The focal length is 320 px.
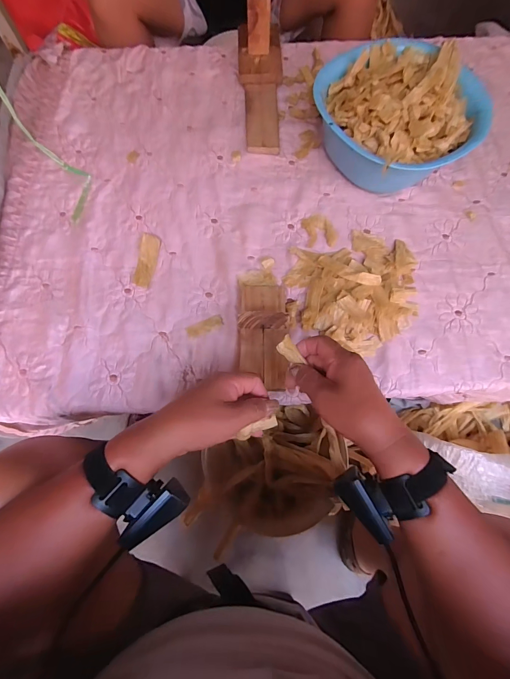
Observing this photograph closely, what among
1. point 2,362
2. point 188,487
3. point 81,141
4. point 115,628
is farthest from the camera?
point 188,487

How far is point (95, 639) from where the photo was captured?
344 mm

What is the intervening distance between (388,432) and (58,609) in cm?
34.5

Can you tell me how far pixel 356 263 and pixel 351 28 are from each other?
0.707 metres

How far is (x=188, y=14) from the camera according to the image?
2.598 feet

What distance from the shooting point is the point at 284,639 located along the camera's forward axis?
11.57 inches

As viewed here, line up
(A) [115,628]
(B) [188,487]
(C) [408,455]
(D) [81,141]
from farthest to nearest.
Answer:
(B) [188,487]
(D) [81,141]
(A) [115,628]
(C) [408,455]

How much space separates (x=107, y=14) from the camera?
674 millimetres

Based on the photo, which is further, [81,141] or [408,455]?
[81,141]

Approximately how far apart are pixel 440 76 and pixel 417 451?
1.931 feet

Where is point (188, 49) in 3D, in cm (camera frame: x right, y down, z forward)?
(-14.0, -61.6, 68.7)

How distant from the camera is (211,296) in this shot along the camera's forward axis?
0.524 m

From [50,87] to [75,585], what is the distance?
848 millimetres

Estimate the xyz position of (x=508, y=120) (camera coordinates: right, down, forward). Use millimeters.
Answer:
(494, -428, 632)

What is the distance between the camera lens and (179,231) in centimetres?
55.9

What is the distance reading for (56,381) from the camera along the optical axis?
475 millimetres

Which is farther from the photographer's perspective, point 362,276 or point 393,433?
point 362,276

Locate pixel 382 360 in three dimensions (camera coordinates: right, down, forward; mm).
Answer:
(194, 32, 493)

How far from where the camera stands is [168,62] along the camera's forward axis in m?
0.675

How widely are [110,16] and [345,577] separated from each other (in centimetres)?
128.7

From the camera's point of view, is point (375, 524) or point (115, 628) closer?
point (375, 524)

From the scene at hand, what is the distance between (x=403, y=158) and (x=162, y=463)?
0.552 meters

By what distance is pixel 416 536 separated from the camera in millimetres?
288
